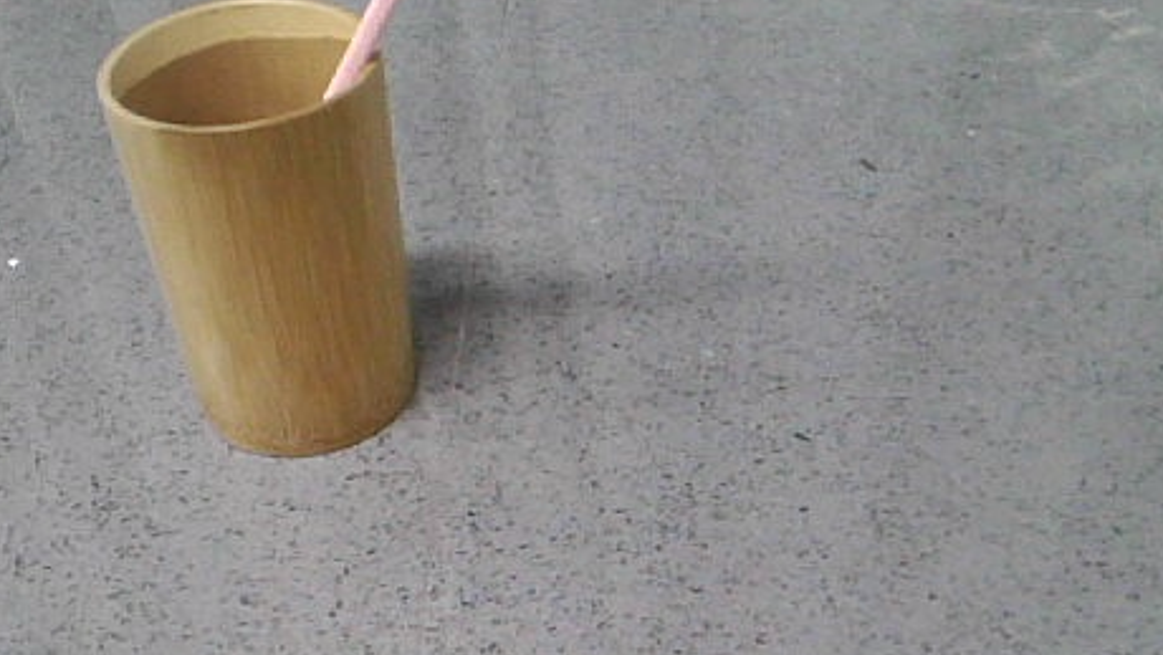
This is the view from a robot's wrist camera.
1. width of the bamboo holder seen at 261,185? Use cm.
7.7 cm
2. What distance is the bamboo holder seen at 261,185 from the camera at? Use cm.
34.9 cm
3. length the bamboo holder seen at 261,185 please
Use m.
0.146 m
